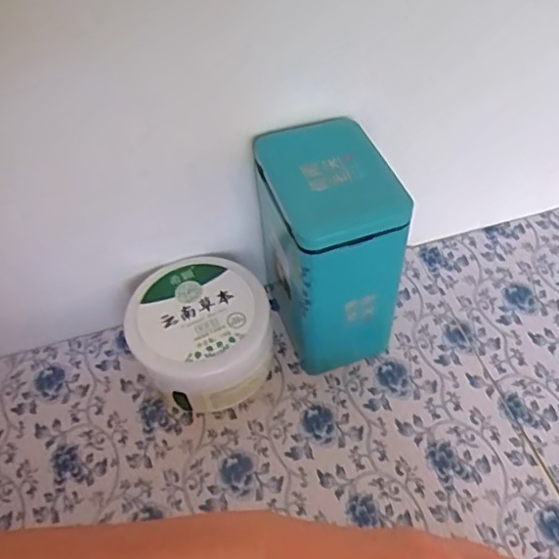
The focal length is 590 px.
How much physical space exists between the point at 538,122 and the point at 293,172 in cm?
28.7

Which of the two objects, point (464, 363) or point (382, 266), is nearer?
point (382, 266)

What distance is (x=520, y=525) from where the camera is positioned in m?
0.338

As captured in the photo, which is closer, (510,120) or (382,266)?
(382,266)

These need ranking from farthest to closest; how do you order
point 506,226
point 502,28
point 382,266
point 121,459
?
1. point 506,226
2. point 502,28
3. point 121,459
4. point 382,266

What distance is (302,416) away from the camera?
386 millimetres

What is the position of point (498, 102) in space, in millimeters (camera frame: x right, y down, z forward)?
(174, -140, 468)

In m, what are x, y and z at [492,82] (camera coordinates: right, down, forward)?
(0.161, -0.149, 0.447)

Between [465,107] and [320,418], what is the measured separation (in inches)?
10.36

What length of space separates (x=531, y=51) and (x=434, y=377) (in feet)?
0.831

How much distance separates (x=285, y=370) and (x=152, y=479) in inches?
4.39

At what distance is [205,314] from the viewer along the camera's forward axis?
0.373 m

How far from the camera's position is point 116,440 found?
38.1 centimetres

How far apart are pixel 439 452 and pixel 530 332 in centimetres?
12.0

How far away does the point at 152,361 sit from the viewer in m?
0.352

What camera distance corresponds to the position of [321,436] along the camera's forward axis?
0.378m

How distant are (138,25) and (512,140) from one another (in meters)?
0.364

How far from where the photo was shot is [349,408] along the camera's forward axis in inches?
15.26

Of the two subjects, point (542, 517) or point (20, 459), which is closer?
point (542, 517)

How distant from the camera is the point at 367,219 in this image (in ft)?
1.005

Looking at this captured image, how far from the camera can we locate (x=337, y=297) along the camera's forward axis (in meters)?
0.339

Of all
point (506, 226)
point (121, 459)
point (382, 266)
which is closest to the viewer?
point (382, 266)

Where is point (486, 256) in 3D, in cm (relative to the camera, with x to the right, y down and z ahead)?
(16.4, -1.8, 46.8)
